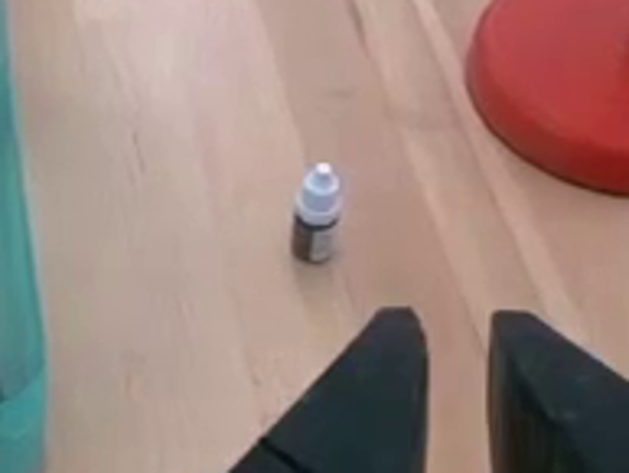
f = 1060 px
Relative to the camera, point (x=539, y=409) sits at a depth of 0.083 m.
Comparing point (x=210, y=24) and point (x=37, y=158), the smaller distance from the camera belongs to point (x=37, y=158).
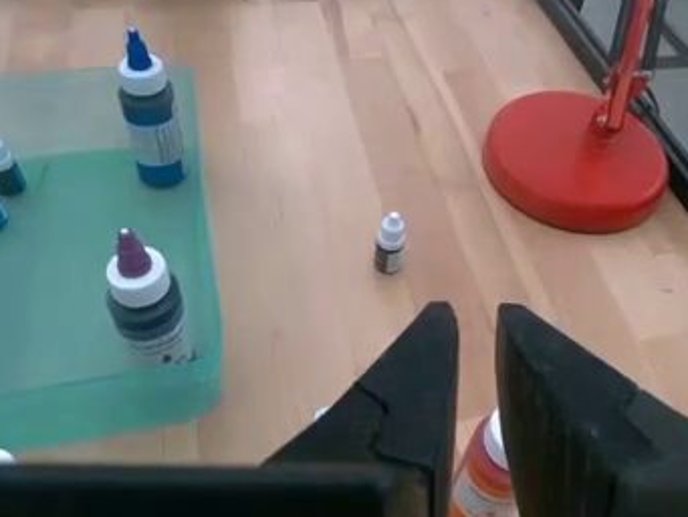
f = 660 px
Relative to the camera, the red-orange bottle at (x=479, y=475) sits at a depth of 0.304 m.
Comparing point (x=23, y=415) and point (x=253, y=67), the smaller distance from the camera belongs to point (x=23, y=415).
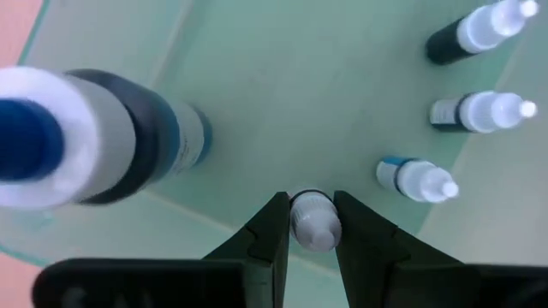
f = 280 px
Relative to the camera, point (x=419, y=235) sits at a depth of 0.165 m.
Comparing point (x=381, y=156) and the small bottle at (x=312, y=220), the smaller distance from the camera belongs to the small bottle at (x=312, y=220).
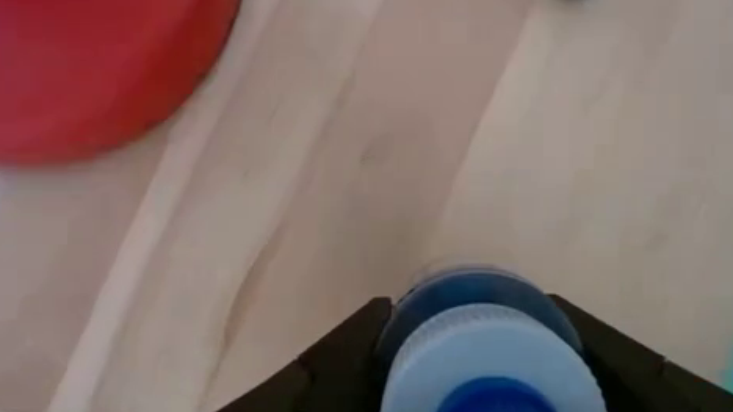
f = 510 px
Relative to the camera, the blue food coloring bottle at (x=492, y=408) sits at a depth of 0.057 m.
